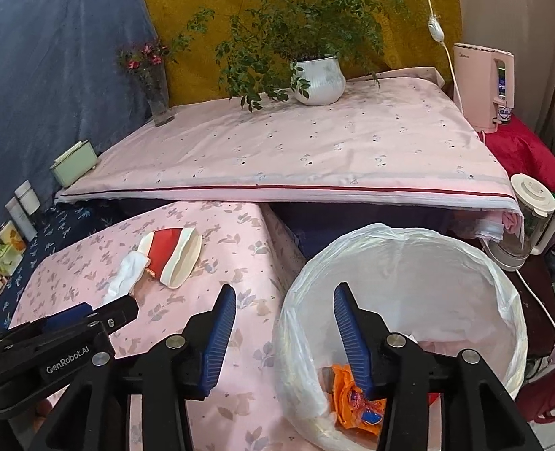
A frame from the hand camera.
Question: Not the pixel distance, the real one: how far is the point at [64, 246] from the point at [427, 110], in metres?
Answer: They're about 1.084 m apart.

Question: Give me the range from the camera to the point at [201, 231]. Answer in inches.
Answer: About 15.8 in from the camera.

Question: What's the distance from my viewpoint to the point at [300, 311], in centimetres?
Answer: Approximately 23.9 cm.

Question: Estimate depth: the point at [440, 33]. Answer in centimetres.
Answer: The depth is 38.6 cm.

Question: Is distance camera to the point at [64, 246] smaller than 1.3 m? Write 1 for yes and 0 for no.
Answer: 1

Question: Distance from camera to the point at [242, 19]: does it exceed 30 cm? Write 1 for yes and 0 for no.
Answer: 1

